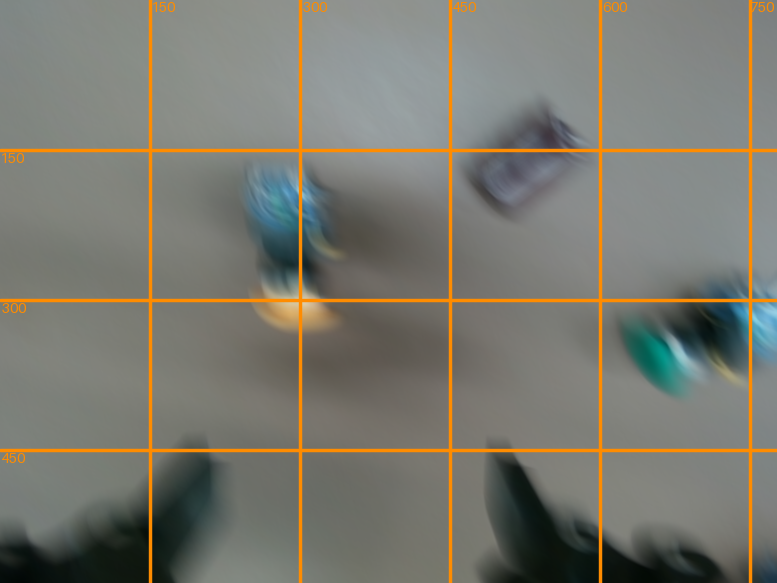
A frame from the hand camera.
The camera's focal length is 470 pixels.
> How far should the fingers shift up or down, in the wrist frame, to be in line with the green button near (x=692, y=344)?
up: 1.8 centimetres
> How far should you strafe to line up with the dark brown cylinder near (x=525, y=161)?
right: 8.0 centimetres
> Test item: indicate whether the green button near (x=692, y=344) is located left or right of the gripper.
right
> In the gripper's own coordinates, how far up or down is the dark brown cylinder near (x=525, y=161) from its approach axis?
up: 11.7 centimetres
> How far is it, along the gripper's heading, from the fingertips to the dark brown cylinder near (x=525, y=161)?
9.0 centimetres
